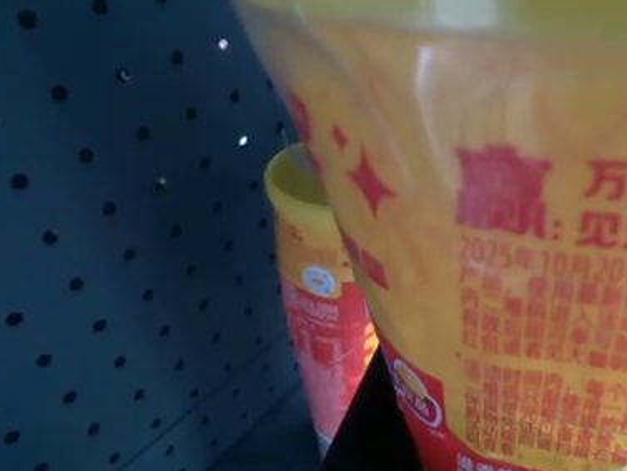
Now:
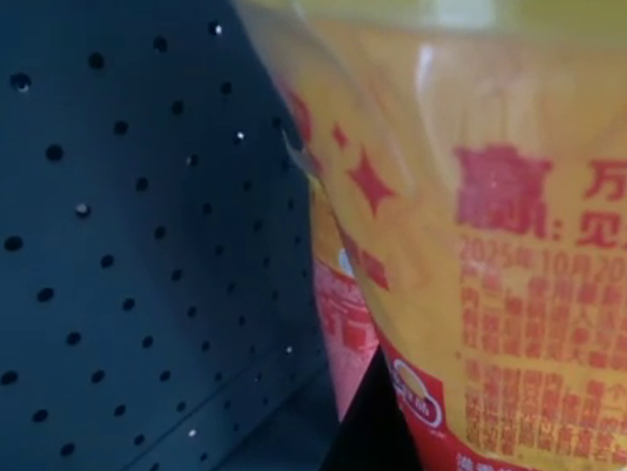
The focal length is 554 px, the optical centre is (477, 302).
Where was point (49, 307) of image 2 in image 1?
[16, 329]
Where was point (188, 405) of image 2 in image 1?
[164, 422]
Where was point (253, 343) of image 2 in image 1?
[229, 359]
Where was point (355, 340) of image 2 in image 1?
[324, 355]
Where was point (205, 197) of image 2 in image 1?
[174, 218]
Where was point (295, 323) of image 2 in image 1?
[271, 338]
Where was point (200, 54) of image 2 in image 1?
[164, 81]
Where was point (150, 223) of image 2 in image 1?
[119, 246]
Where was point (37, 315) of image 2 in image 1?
[5, 339]
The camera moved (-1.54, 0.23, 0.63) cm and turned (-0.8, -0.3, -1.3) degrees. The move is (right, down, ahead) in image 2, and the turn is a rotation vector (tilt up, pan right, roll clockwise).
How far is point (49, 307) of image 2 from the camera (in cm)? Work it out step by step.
Same point in image 1: (16, 329)
Lens distortion: too large to triangulate
Estimated depth ~ 20.7 cm
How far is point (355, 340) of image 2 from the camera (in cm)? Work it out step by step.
Same point in image 1: (324, 355)
Lens distortion: small
Without the rotation = (324, 355) rotated by (0.8, 0.3, 1.3) degrees = (326, 344)
Parallax in x = 326 - 355 = -29 px
Pixels from centre = 326 - 477 = -151 px
Depth = (focal length * move right - pixels from centre * move ahead) / parallax = (554 * (-1.54) - (-151) * 0.63) / (-29) = (-853.16 - (-95.13)) / (-29) = -758.03 / (-29) = 26.1 cm
